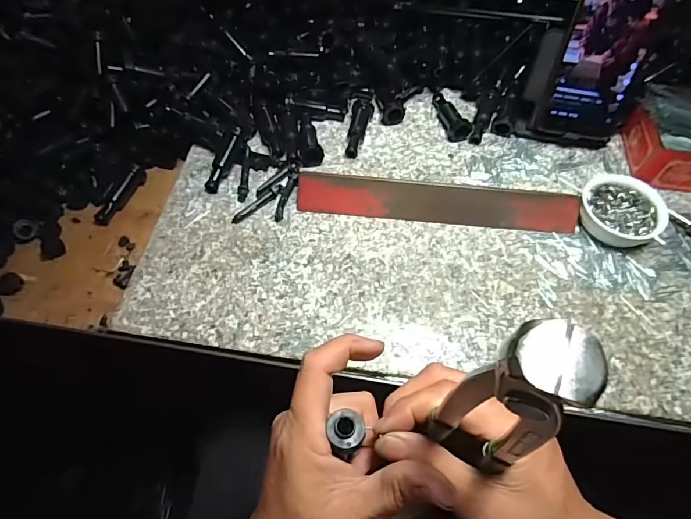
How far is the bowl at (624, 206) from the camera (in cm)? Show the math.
Endpoints: (579, 210), (668, 210)
Physical size ~ 8.2 cm
Size in pixels = 668 - 579 = 89 px
Focal length ~ 450 px
Distance from the camera = focal length * physical size / size in pixels = 450 * 8.2 / 89 = 41.5 cm
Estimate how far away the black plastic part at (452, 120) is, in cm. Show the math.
Endpoints: (432, 97), (469, 135)
Physical size ~ 5.7 cm
Size in pixels = sqrt((469 - 432)**2 + (135 - 97)**2) = 53 px
Distance from the camera = focal length * physical size / size in pixels = 450 * 5.7 / 53 = 48.4 cm
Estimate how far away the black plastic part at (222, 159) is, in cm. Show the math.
Endpoints: (238, 132), (207, 192)
Physical size ~ 6.6 cm
Size in pixels = sqrt((238 - 207)**2 + (192 - 132)**2) = 68 px
Distance from the camera = focal length * physical size / size in pixels = 450 * 6.6 / 68 = 43.7 cm
